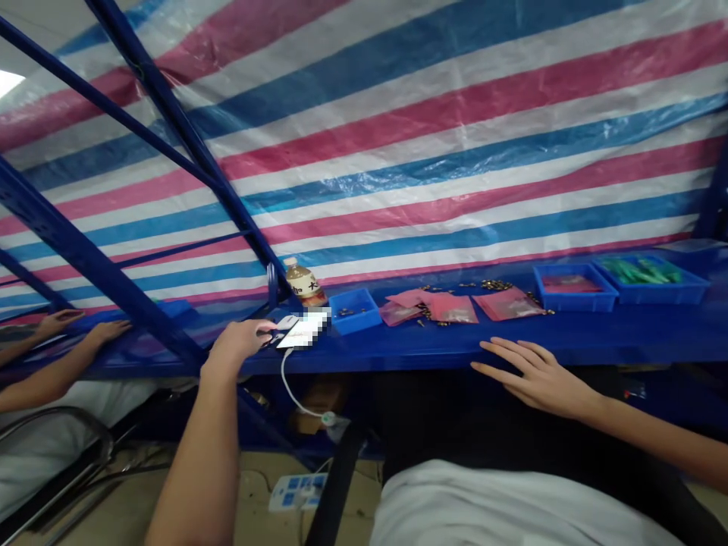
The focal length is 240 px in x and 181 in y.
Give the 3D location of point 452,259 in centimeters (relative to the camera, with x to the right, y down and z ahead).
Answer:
(26.2, -5.4, 68.2)

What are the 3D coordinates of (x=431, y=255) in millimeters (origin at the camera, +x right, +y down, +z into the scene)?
(202, -69, 697)

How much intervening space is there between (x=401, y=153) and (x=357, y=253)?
0.377 meters

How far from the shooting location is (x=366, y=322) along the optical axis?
0.483 metres

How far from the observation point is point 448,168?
1.839 feet

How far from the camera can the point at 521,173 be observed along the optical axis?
0.514 meters

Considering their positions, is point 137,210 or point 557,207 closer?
point 557,207

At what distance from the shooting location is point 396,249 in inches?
29.31

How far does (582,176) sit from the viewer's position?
1.654 feet

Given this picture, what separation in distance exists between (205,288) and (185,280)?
88 mm

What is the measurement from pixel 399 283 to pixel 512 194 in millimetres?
440

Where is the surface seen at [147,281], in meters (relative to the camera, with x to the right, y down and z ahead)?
(-0.825, 0.043, 0.991)

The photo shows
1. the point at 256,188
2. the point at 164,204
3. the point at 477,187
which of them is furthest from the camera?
the point at 164,204

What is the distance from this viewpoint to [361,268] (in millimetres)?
792

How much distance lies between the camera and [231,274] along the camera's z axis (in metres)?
0.876

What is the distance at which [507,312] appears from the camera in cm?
40.5

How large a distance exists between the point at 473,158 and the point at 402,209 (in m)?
0.221

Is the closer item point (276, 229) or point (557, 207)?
point (557, 207)

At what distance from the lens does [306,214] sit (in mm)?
734

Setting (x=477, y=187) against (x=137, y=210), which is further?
(x=137, y=210)

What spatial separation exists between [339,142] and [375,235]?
0.311 m

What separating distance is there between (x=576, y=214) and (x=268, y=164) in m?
0.824

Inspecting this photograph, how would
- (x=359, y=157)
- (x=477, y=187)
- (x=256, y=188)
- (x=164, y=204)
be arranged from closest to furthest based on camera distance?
(x=477, y=187) → (x=359, y=157) → (x=256, y=188) → (x=164, y=204)
